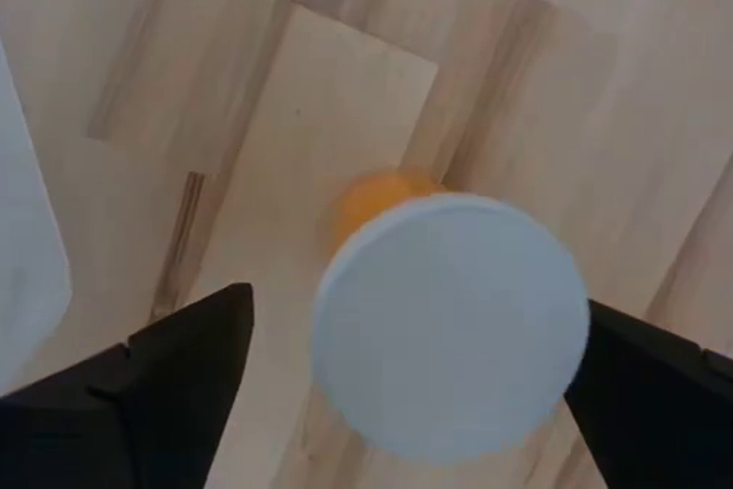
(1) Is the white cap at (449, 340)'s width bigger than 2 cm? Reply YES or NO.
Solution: YES
